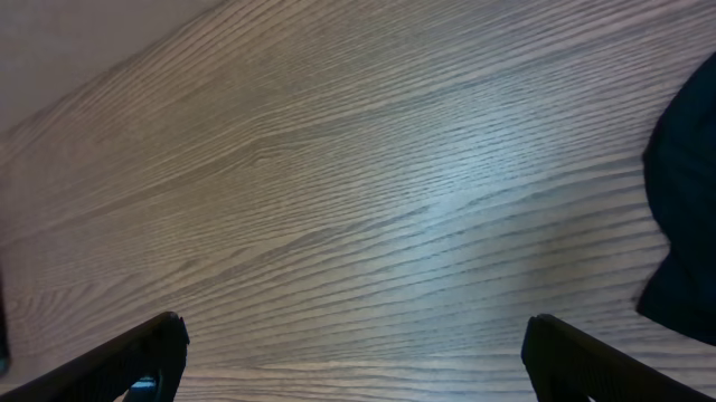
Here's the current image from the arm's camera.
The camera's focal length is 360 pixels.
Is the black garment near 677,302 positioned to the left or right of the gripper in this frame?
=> right
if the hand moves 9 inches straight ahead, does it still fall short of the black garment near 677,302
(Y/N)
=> N
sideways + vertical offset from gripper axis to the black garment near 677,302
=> right: 8.1 inches, then down: 3.3 inches
